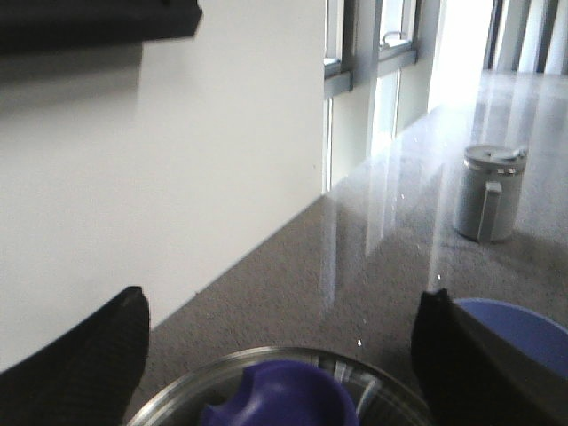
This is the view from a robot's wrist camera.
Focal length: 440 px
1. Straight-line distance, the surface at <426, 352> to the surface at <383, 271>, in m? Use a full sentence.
The vector from the surface at <426, 352> to the surface at <383, 271> has a length of 0.514 m.
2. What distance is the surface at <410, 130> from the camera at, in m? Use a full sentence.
The range from the camera to the surface at <410, 130> is 1.222 m.
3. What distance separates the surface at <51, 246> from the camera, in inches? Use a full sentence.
From where the picture was taken, the surface at <51, 246> is about 14.6 in away.
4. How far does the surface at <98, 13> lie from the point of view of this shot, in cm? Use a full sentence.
The distance between the lens and the surface at <98, 13> is 30.0 cm.
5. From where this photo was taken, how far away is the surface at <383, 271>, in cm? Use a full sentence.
Seen from the camera, the surface at <383, 271> lies at a depth of 60.4 cm.
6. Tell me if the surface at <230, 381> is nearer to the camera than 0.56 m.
yes
